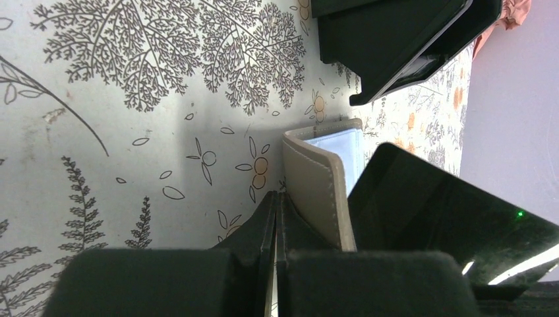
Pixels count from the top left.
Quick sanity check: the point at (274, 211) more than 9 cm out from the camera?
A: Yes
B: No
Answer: A
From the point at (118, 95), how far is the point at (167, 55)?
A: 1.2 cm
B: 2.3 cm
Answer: B
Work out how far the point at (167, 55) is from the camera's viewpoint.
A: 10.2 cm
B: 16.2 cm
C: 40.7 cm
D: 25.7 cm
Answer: A
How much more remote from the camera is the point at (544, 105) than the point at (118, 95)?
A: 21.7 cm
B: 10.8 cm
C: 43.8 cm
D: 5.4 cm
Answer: C
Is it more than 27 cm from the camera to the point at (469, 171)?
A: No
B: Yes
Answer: B
